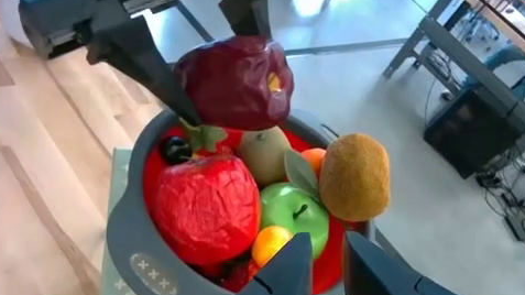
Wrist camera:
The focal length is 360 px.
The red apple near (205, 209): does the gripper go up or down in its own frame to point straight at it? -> down
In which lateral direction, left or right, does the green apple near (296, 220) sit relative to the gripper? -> left
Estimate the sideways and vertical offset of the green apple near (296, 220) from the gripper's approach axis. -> 1.4 centimetres left, 7.0 centimetres down
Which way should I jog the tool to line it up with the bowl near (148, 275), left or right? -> left
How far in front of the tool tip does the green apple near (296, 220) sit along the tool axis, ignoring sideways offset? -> 16.9 centimetres
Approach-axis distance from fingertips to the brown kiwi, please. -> 16.8 centimetres
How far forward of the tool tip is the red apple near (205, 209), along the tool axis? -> 11.0 centimetres
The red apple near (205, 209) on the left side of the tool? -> yes
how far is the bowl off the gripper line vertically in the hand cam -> 6.3 centimetres down
